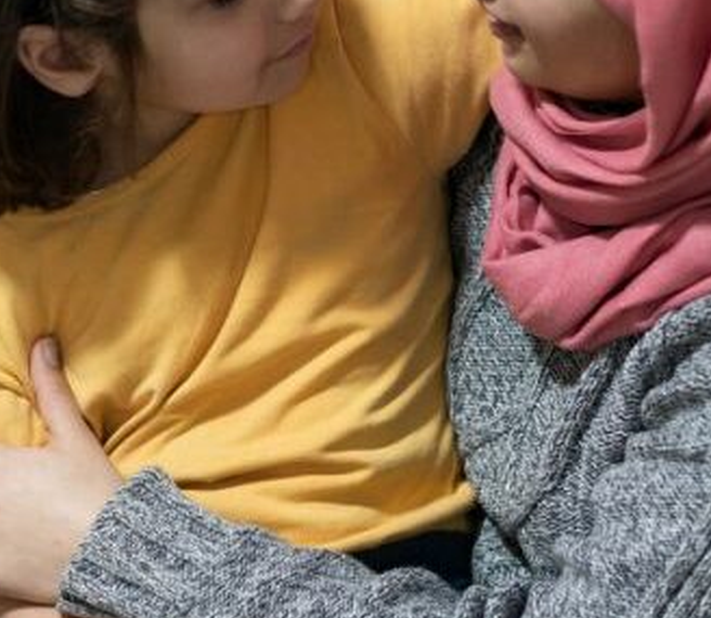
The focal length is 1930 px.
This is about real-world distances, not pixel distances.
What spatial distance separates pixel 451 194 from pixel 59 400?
291mm

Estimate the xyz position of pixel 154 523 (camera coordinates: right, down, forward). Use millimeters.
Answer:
(-115, 123, 1104)

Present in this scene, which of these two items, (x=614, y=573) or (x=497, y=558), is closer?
(x=614, y=573)

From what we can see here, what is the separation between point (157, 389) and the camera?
1.21 meters

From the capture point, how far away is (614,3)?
38.6 inches

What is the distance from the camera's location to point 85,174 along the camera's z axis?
122cm

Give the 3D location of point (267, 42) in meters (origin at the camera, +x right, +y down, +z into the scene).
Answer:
(-0.05, -0.16, 1.16)

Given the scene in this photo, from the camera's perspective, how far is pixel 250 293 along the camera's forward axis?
121 cm

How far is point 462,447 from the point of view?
1203 mm

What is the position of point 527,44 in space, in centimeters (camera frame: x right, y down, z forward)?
(9, -14, 104)

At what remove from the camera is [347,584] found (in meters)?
1.09

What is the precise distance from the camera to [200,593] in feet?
3.53

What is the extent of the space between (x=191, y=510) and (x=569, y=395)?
226 mm

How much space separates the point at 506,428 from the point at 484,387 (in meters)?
0.04

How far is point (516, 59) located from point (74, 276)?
325 mm

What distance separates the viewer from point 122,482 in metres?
1.15

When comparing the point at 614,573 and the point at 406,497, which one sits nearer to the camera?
the point at 614,573

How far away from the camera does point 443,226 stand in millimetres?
1262

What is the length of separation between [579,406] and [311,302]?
21 centimetres

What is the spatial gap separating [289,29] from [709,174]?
0.30 meters
